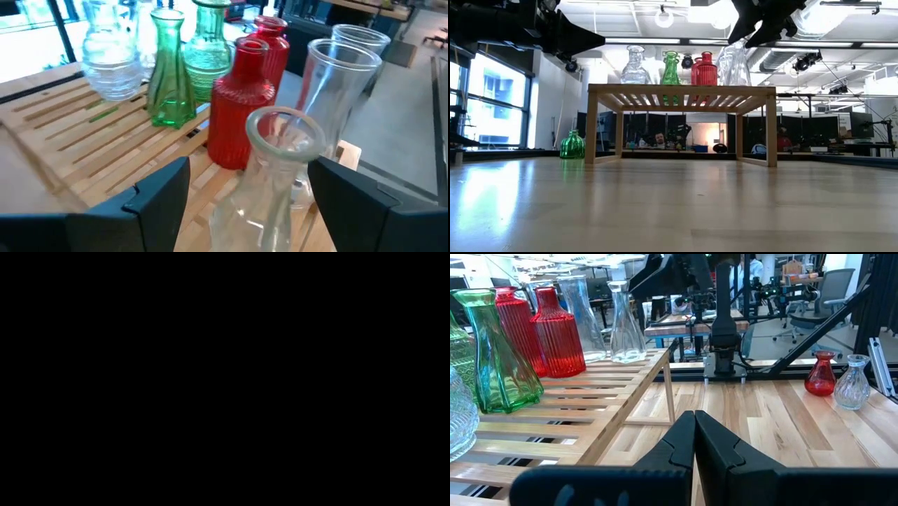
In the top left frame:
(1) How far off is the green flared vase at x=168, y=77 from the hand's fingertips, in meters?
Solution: 0.181 meters.
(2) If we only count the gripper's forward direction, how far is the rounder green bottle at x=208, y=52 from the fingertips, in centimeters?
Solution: 20.5 centimeters.
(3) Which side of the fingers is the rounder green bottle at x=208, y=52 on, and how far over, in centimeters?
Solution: Left 3.6 centimeters.
